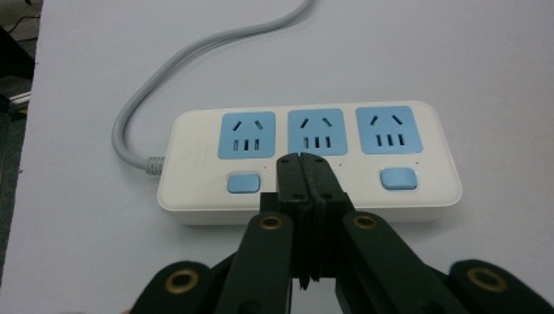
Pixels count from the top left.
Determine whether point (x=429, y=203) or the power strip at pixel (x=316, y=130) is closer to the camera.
Looks like point (x=429, y=203).
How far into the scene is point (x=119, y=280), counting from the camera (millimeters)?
Around 167 millimeters.
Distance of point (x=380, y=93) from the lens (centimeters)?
I'd estimate 22.3 centimeters.
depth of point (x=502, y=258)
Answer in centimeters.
15.8 centimeters or so.
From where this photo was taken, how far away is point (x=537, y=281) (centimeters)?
Point (x=537, y=281) sits about 15.2 centimeters away.
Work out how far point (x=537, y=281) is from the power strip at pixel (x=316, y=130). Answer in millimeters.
I'd say 144 millimeters.
